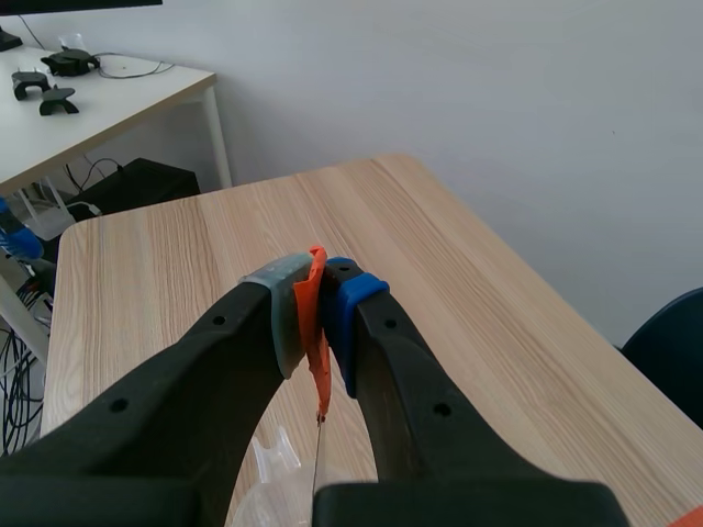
Could you estimate how far the surface at [142, 116] is from the camera?
95.4 cm
Where along the depth axis is the surface at [323, 66], counting from the camera?
100.8 cm
What depth would a depth sensor at the camera report for the surface at [96, 176]?
131.1 cm
What's the depth of the surface at [423, 321] in this frame?
52.2 cm
If I'm looking through this camera, how far away is the surface at [334, 153]?
115.6 cm
